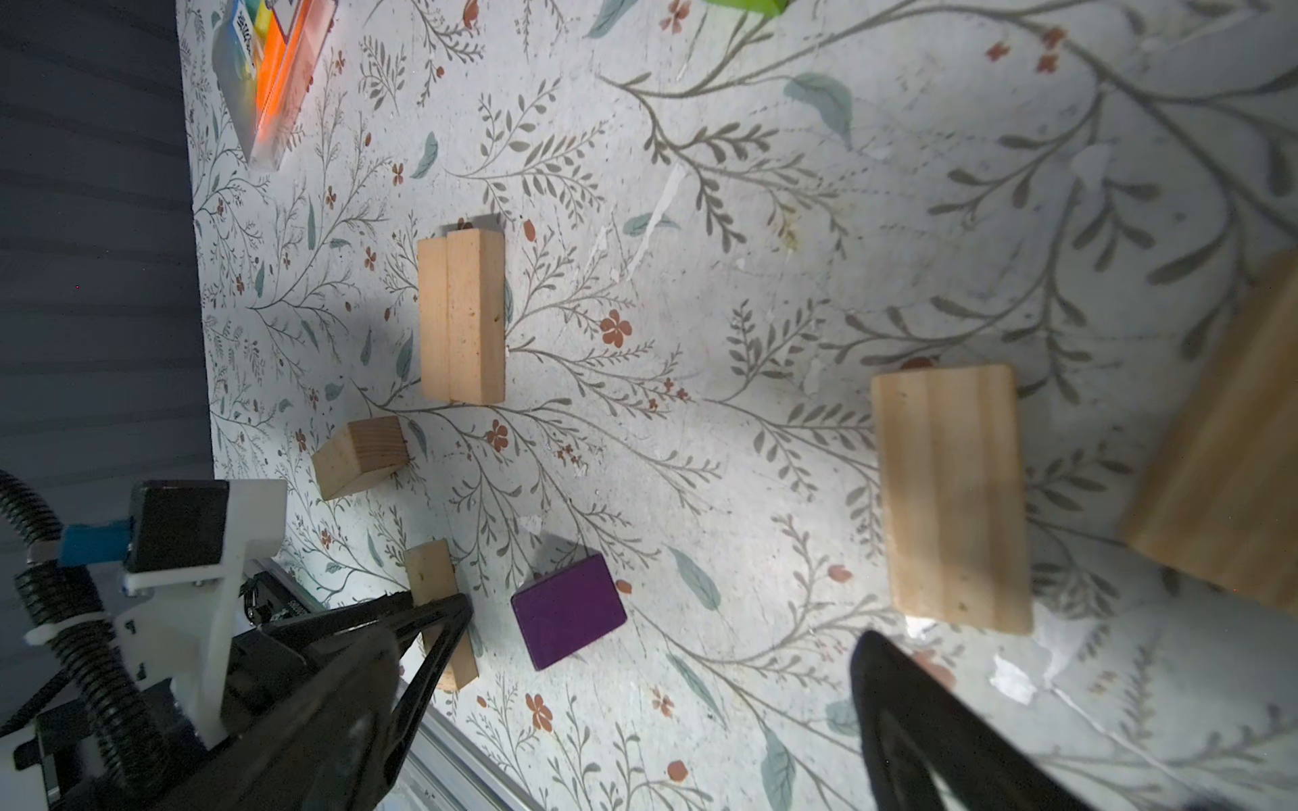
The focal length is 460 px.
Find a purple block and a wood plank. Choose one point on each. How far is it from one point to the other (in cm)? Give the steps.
Purple block: pixel (570, 609), depth ≈ 19.0 cm
Wood plank: pixel (944, 412), depth ≈ 11.1 cm
Offset in the image plane ≈ 12.8 cm
Depth offset = 19.0 - 11.1 = 7.9 cm
Total distance = sqrt(offset in the image plane^2 + depth offset^2) = sqrt(12.8^2 + 7.9^2) = 15.0 cm
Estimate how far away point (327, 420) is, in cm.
34.0
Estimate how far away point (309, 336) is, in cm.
34.3
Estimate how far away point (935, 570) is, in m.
0.115
